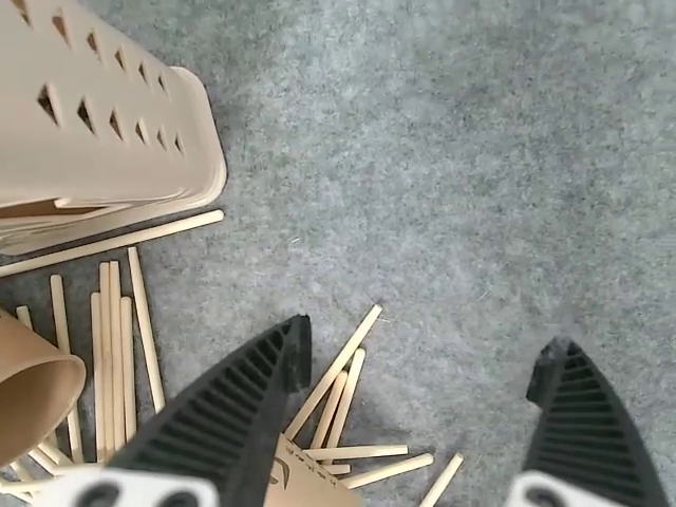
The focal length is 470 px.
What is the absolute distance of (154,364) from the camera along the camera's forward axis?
0.854 feet

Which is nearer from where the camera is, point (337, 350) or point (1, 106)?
point (1, 106)

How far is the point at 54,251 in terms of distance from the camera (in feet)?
0.86

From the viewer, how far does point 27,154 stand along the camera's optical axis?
0.12m

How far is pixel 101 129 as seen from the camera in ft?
0.48

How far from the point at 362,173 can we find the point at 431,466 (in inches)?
6.28

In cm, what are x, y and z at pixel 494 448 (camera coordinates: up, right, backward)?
(-10.3, 7.7, -25.2)

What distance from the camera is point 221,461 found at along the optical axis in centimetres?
8.4

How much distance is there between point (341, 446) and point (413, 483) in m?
0.04

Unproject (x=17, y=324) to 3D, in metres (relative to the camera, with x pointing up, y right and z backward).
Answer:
(-0.035, -0.165, -0.237)

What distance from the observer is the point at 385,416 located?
0.26 metres

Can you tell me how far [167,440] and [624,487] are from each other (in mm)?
76

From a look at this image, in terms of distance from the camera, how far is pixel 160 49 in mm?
246

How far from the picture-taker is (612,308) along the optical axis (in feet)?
0.78

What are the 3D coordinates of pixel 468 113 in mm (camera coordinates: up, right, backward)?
(69, 59, -234)

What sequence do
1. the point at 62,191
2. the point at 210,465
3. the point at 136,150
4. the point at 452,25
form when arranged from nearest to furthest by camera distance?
the point at 210,465 < the point at 62,191 < the point at 136,150 < the point at 452,25

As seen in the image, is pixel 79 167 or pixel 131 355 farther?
pixel 131 355

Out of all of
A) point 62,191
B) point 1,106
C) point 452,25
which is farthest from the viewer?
point 452,25

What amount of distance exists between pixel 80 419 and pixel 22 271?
0.09 m

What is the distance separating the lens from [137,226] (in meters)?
0.26

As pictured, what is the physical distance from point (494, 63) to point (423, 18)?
4.1cm

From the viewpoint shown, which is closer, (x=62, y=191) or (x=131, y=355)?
(x=62, y=191)

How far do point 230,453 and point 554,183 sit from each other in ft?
0.67
